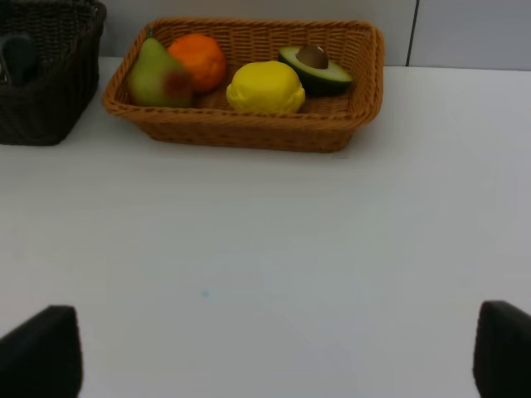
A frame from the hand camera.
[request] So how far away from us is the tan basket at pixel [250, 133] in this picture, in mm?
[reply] Approximately 534 millimeters.
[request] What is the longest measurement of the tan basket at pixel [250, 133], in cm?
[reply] 29.4 centimeters or so.
